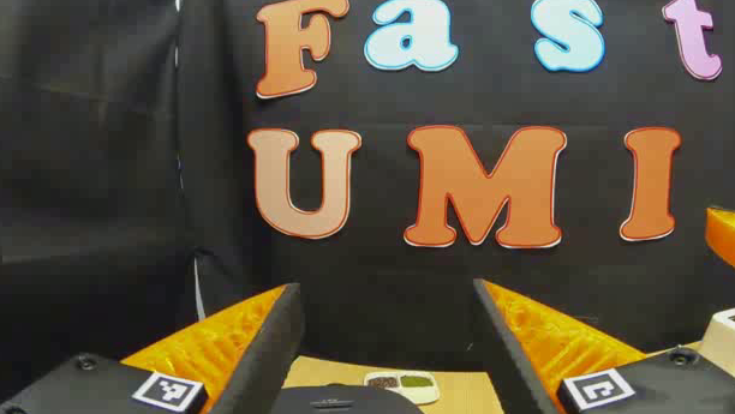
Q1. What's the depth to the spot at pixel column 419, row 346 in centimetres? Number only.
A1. 89.4

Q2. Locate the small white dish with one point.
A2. column 401, row 383

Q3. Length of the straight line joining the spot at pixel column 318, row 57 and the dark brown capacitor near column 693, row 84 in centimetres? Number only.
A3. not found

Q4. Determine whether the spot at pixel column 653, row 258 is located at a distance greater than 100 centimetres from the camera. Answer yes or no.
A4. no

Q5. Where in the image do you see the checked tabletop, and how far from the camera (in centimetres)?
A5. not in frame

